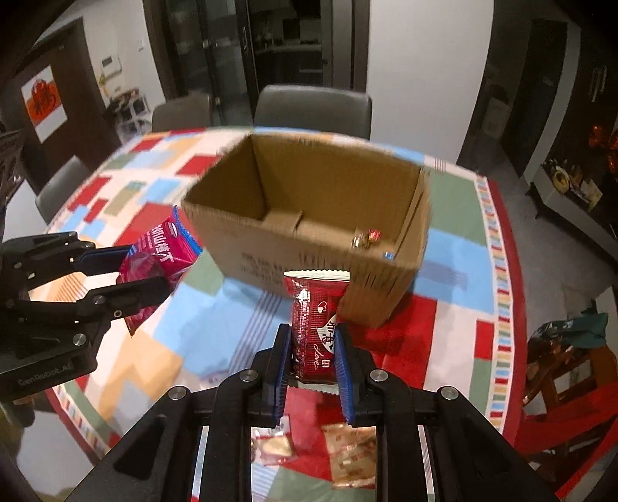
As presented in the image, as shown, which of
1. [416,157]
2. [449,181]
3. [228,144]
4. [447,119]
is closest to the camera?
[449,181]

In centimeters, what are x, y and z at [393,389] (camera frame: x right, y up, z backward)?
(2.7, -4.2, -7.0)

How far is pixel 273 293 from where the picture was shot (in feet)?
1.026

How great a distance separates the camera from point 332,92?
1.793 feet

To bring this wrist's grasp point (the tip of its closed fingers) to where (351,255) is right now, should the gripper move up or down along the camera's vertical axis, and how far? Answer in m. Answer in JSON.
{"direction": "up", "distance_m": 0.044}

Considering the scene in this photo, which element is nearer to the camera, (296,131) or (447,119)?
(296,131)

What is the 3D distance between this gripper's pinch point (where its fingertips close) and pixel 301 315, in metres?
0.023

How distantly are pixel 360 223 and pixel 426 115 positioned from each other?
3.710ft

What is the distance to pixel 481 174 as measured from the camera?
1684 mm

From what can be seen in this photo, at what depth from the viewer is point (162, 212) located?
1.410 feet

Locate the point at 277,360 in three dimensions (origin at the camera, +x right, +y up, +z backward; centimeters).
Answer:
(-1.4, -3.7, -8.7)

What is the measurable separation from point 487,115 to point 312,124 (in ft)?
10.102

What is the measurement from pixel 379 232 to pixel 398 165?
0.116m

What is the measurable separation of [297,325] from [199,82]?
2.031m

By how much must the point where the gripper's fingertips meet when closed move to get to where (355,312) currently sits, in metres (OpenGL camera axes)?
(0.046, -0.014, -0.127)

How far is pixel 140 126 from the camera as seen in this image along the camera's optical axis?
1.376 m

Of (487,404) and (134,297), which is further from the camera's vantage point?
(487,404)

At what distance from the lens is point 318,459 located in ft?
0.665

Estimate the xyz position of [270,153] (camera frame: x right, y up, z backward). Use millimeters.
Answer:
(-57, 152, -295)

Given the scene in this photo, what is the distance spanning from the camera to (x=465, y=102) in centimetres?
82.3

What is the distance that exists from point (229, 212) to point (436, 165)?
48.9cm

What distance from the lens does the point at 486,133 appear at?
2.200 meters

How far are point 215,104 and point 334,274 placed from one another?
1924 millimetres

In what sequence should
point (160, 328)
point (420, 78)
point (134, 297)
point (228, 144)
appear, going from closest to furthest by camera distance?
point (134, 297)
point (160, 328)
point (228, 144)
point (420, 78)

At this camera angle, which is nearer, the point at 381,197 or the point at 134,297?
the point at 134,297

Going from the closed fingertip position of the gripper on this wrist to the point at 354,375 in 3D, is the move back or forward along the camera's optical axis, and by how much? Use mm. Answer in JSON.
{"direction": "back", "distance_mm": 51}

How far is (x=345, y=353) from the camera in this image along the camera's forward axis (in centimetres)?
9.2
